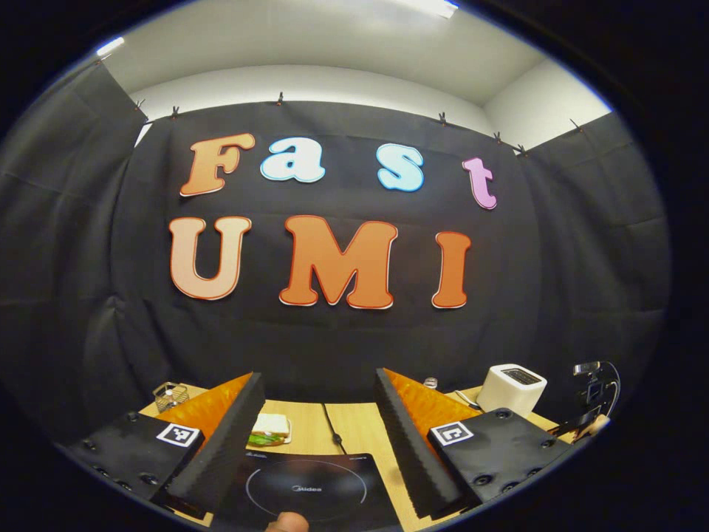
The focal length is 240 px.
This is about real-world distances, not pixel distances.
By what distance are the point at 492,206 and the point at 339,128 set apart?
76.6cm

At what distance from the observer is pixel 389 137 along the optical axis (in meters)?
0.866

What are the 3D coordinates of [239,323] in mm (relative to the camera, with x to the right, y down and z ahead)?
(-357, 209, 664)

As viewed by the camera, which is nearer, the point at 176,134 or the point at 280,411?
the point at 280,411

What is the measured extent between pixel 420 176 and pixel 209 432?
98.2 cm

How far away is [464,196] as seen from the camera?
34.94 inches

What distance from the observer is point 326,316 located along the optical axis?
72.1 centimetres

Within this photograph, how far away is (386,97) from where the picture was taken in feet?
3.400

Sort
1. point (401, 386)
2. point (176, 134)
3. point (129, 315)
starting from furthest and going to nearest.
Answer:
point (176, 134)
point (129, 315)
point (401, 386)

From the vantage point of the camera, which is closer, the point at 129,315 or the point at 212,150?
the point at 129,315

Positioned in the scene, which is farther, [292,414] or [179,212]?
[179,212]

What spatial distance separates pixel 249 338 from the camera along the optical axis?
665mm

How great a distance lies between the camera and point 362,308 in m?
0.748

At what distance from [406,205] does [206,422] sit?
2.818 ft

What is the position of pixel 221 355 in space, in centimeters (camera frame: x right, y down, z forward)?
(-42.7, 34.1, 64.3)

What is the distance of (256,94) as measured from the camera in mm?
828

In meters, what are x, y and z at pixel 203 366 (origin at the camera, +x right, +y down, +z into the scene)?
(-0.506, 0.405, 0.627)

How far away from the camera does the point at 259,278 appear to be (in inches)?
27.18

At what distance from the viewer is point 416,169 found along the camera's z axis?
0.857 metres

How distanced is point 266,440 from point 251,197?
819mm

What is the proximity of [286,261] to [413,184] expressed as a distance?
57.4 cm

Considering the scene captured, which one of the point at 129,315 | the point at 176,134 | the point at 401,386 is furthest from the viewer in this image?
the point at 176,134

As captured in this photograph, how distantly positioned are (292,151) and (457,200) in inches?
26.98
